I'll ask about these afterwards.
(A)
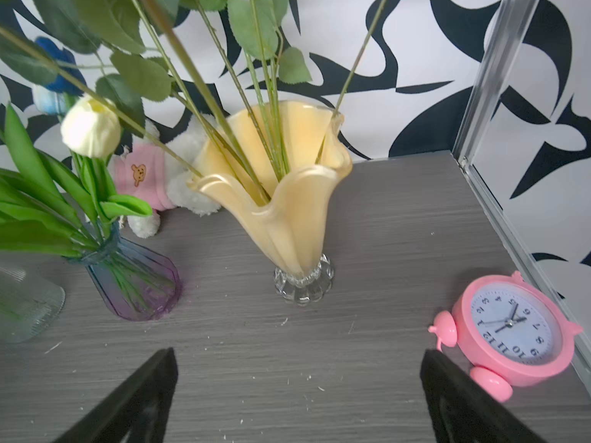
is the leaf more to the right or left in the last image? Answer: left
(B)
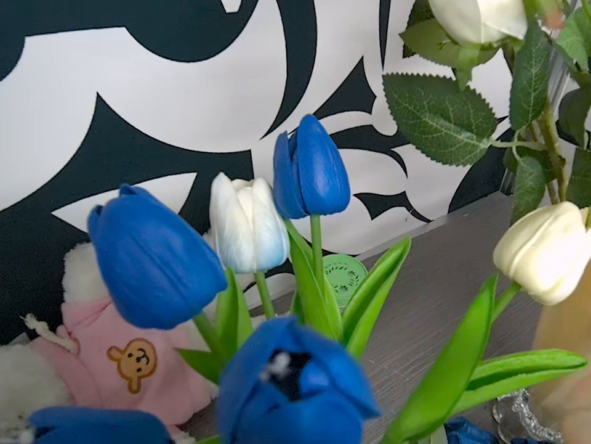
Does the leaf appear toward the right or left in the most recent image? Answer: right
